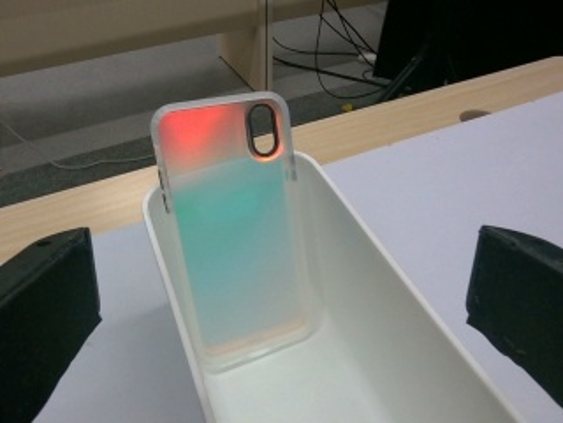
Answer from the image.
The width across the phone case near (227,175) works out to 7.3 centimetres.
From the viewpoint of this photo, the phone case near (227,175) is 21.5 centimetres away.
